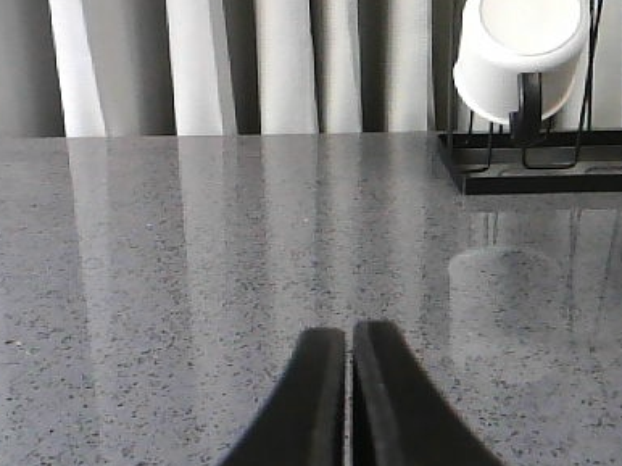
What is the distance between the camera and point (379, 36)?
77.1 centimetres.
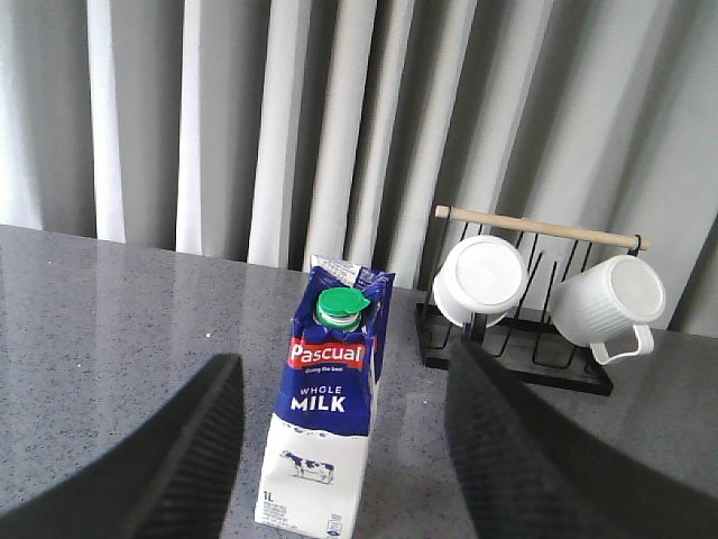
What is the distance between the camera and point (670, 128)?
74.2 centimetres.
